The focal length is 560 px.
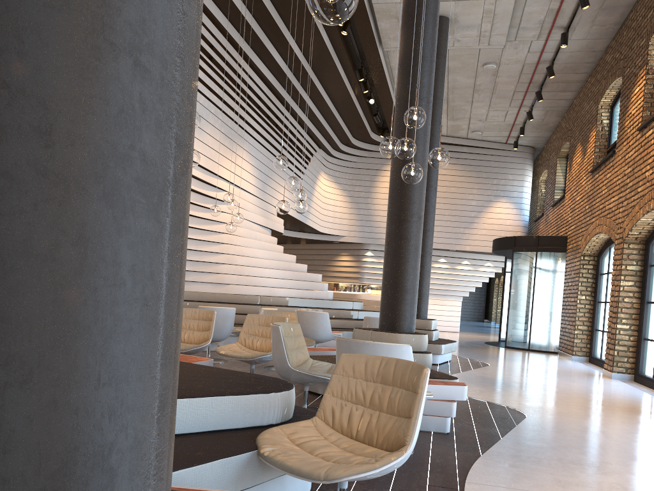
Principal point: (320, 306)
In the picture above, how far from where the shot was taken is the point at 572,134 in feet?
44.4

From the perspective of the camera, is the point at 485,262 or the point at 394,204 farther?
the point at 485,262

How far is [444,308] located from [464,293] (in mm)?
888

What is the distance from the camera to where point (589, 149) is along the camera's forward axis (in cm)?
1173

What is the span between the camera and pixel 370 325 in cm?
794

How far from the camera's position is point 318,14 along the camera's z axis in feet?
5.84

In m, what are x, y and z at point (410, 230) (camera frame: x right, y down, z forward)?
(0.90, -0.76, 5.62)

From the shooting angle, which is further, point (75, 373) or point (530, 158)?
point (530, 158)

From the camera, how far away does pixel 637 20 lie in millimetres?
9144

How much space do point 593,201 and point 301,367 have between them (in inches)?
342

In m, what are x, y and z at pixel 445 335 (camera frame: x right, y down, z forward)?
(3.80, 0.90, 17.12)

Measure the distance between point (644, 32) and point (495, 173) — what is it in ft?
30.0

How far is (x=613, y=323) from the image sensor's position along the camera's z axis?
9215 millimetres

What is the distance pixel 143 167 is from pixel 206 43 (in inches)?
375

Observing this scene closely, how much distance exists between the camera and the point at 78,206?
1.48ft

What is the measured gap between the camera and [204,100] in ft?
28.5

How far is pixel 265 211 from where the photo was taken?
11.9 meters

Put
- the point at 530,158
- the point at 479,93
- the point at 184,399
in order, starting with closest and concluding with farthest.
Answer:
the point at 184,399, the point at 479,93, the point at 530,158

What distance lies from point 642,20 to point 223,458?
32.7 ft

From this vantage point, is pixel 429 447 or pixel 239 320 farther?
pixel 239 320

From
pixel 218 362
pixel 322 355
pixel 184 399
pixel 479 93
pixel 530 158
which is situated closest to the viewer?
pixel 184 399

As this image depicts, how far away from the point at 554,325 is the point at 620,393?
239 inches

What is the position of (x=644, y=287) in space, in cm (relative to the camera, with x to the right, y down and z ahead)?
(505, -30, 876)
